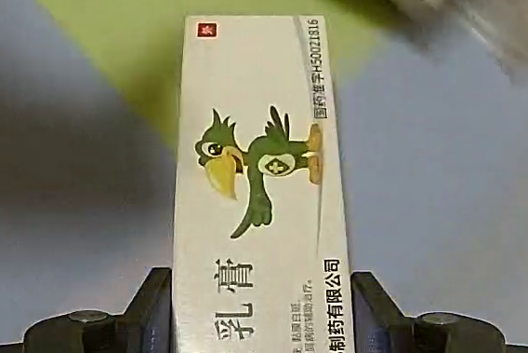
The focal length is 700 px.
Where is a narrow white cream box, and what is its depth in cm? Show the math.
Position in the image: (261, 293)
Endpoints: (174, 248), (346, 248)
Apparent size = 346 - 174 = 172 px
True size ≈ 3.5 cm
Distance from the camera = focal length * true size / apparent size = 700 * 3.5 / 172 = 14.2 cm
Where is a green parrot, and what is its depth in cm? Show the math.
Position in the image: (271, 155)
Endpoints: (209, 181), (320, 131)
Apparent size = sqrt((320 - 209)^2 + (181 - 131)^2) = 122 px
True size ≈ 2.7 cm
Distance from the camera = focal length * true size / apparent size = 700 * 2.7 / 122 = 15.5 cm
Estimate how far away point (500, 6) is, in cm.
22.0
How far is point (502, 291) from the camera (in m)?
0.173
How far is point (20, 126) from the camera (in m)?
0.196
